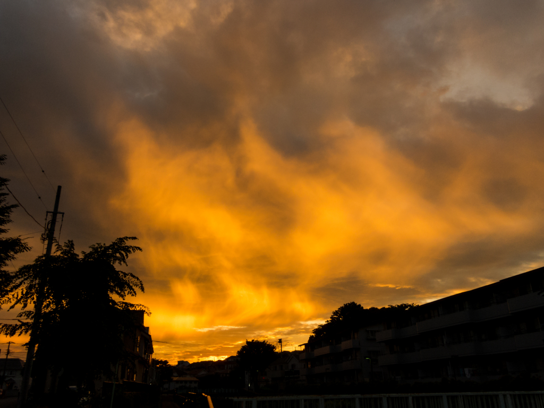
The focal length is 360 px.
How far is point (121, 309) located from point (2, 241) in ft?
30.9

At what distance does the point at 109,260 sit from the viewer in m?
18.5

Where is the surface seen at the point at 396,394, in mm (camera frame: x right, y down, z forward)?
(4041, 6195, 11523)

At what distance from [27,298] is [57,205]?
27.8 ft

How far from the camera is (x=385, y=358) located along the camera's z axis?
5281cm

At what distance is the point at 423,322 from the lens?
45.4 m

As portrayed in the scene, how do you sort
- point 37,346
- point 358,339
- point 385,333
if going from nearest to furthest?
1. point 37,346
2. point 385,333
3. point 358,339

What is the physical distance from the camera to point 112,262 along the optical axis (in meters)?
18.7

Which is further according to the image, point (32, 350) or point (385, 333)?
point (385, 333)

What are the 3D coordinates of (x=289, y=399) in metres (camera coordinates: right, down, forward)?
(0.52, 5.89, 10.73)

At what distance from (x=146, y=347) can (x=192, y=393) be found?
49625 mm

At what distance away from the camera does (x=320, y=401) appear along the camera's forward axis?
36.3ft

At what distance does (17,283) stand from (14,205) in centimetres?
601

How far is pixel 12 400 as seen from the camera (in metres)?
44.4

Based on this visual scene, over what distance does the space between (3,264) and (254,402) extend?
19346 millimetres

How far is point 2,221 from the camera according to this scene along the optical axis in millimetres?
21734

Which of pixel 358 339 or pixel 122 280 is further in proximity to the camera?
pixel 358 339

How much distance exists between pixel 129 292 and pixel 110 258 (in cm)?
209

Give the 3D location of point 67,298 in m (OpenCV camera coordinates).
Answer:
(-10.06, 4.63, 17.45)

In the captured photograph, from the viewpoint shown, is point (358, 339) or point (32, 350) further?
point (358, 339)

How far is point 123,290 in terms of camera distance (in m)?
18.8

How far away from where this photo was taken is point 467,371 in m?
33.5

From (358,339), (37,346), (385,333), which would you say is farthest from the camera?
(358,339)
